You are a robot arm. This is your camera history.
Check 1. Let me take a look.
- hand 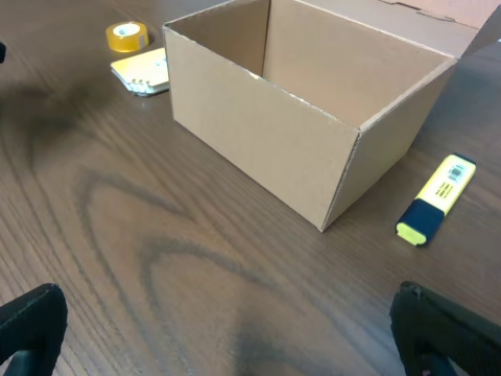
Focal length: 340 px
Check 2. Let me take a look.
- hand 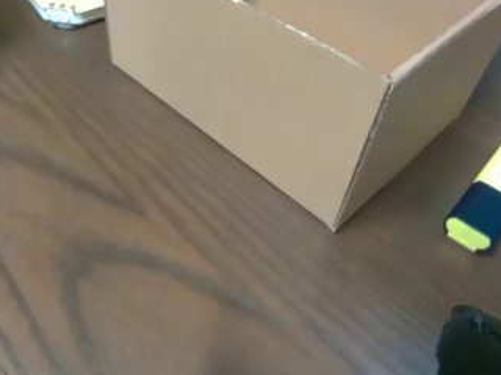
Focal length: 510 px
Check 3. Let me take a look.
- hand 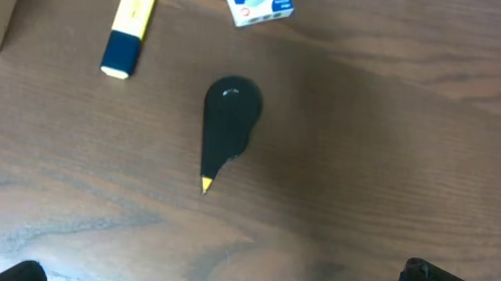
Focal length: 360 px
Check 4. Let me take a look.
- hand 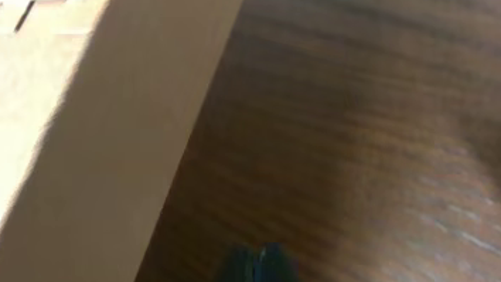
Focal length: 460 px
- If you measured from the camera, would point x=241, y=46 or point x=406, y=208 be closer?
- point x=406, y=208
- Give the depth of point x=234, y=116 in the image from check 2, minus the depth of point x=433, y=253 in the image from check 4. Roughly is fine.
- 119 millimeters
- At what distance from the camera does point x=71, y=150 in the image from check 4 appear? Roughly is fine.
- 89 millimeters
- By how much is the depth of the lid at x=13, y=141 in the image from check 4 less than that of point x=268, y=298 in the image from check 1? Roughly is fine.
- 70 millimeters
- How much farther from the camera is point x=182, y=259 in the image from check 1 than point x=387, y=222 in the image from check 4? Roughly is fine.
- 78 millimeters
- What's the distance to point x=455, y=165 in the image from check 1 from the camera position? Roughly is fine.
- 309 millimeters
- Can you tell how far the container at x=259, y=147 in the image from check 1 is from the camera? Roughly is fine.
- 269 millimeters
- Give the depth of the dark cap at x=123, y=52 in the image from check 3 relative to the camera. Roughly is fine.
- 283 millimeters
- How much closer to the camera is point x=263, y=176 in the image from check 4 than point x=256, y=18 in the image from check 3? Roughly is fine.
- 124 millimeters
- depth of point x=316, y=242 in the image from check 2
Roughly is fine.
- 268 millimeters
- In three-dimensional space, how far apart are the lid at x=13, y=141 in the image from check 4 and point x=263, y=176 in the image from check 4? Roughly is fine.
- 98 millimeters
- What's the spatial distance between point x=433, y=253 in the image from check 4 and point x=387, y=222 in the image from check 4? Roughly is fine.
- 18 millimeters
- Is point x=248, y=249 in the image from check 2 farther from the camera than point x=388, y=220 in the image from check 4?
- yes
